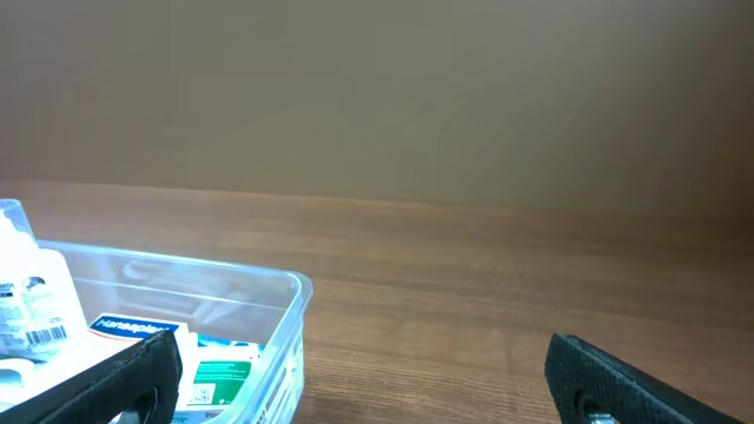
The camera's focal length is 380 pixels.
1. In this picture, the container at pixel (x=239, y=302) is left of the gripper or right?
Left
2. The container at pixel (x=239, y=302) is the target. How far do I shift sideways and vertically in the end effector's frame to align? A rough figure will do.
11 centimeters to the left, 12 centimeters down
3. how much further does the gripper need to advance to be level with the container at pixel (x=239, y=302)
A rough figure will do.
17 centimeters
